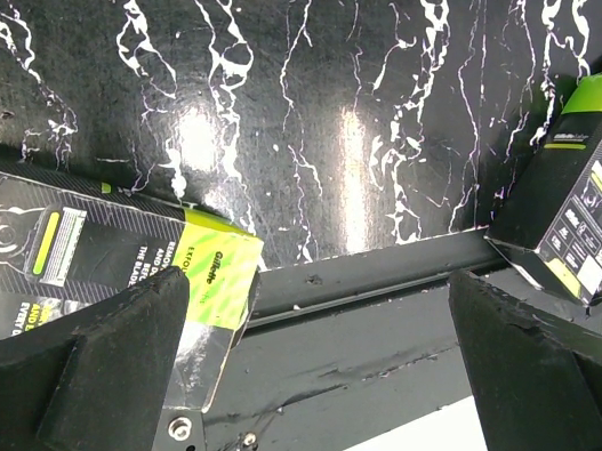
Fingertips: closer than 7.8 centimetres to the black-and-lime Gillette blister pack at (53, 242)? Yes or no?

no

